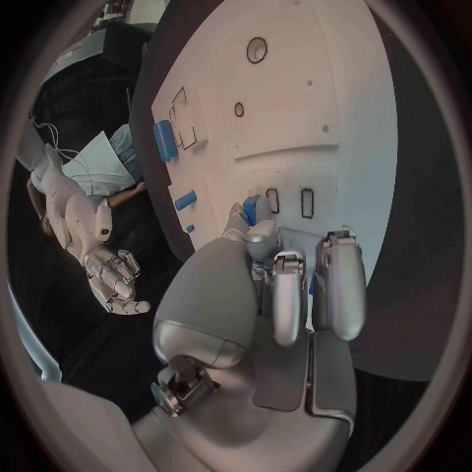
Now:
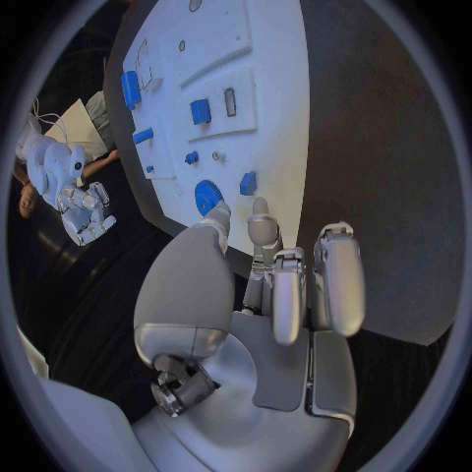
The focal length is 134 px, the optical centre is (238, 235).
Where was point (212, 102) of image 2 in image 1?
[283, 195]
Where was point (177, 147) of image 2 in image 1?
[227, 218]
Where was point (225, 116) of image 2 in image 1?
[299, 215]
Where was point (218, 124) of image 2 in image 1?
[288, 219]
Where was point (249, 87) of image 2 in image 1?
[332, 192]
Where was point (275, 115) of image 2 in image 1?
[353, 226]
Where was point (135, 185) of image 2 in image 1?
[166, 226]
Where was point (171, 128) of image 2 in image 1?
[220, 198]
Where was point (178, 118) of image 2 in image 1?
[230, 192]
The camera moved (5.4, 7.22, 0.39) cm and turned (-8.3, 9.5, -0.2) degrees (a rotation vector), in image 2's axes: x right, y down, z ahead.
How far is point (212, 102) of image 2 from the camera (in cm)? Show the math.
Same point in image 1: (283, 195)
Lens distortion: too large to triangulate
Depth: about 12.4 cm
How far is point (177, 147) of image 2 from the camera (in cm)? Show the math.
Same point in image 1: (227, 218)
Lens distortion: too large to triangulate
Depth: about 20.3 cm
